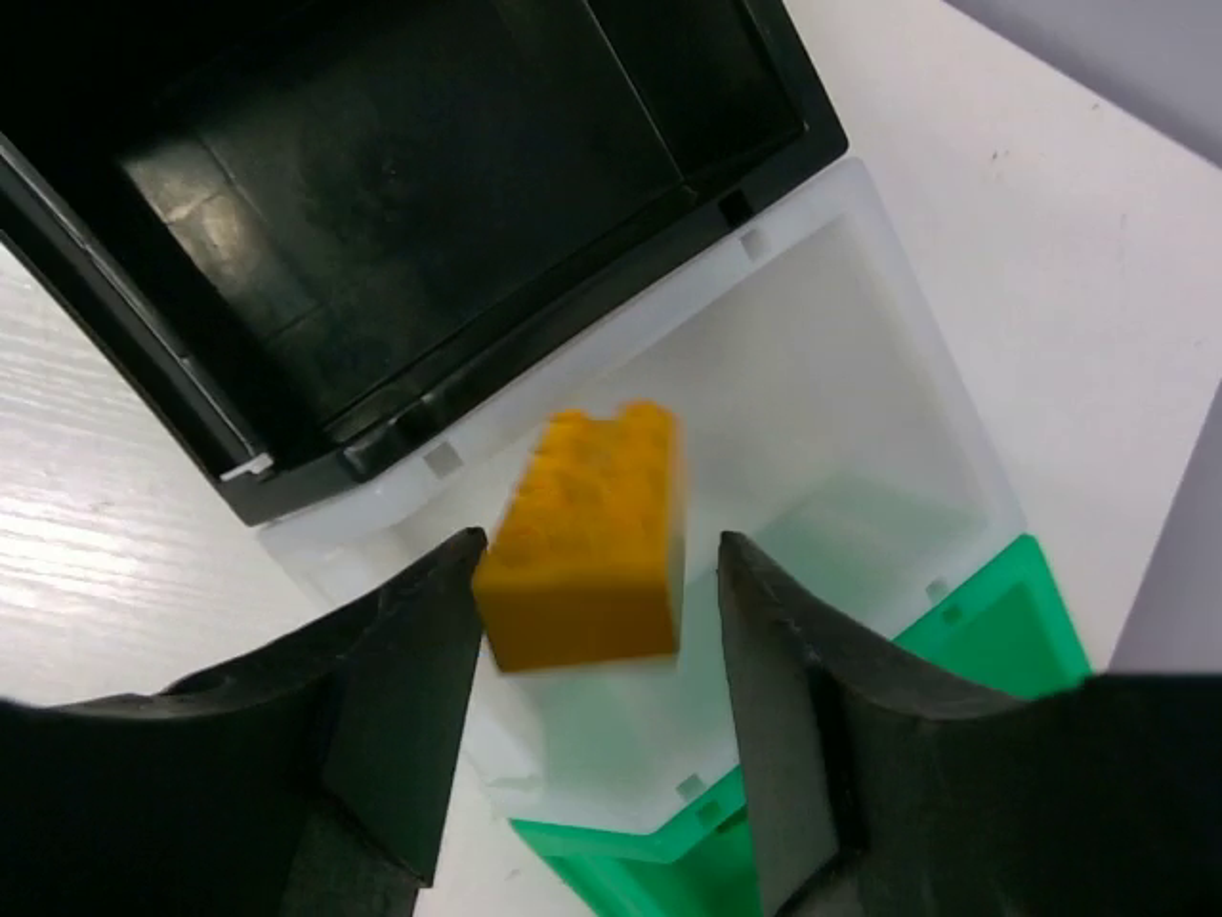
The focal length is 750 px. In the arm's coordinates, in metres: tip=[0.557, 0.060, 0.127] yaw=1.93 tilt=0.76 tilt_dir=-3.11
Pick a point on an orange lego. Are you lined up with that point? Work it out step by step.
Orange lego: pixel (579, 577)
Spot straight below the gripper: (599, 547)
Gap right in the picture ≈ -0.010 m
Gap up in the picture ≈ 0.004 m
Picture right, in the arm's axes = (cos(yaw), sin(yaw)) = (cos(1.93), sin(1.93)) = (-0.352, 0.936)
Picture up, in the arm's axes = (-sin(yaw), cos(yaw)) = (-0.936, -0.352)
Move = gap right · picture right + gap up · picture up = -0.010 · (-0.352, 0.936) + 0.004 · (-0.936, -0.352) = (0.000, -0.011) m
Target = tip + move = (0.557, 0.060) + (0.000, -0.011) = (0.557, 0.049) m
Distance to move = √(0.000² + (-0.011)²) = 0.011 m
Lined up (within 0.02 m)? 0.011 < 0.02, so yes
